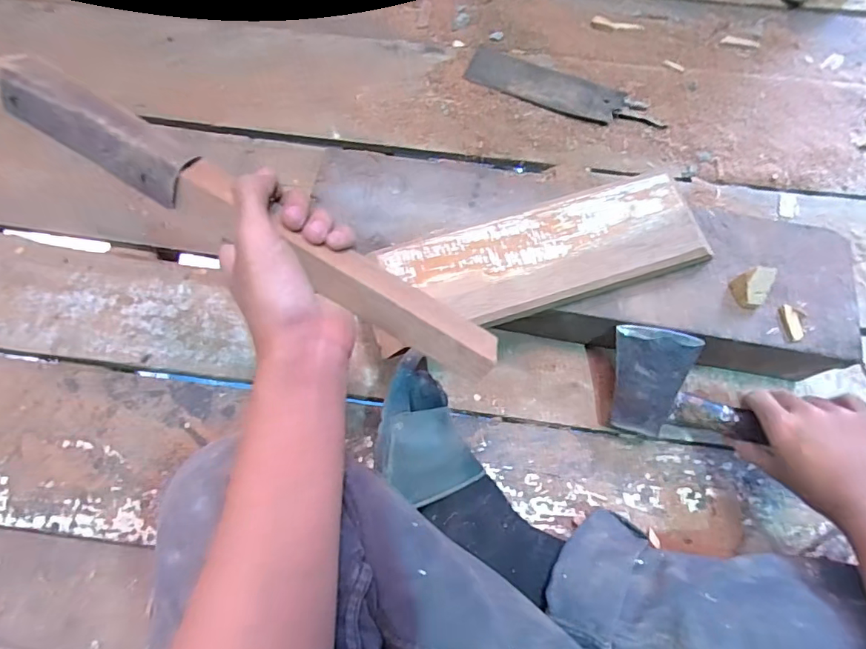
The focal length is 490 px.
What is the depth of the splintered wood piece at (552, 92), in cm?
66.7
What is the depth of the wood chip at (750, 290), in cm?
47.6
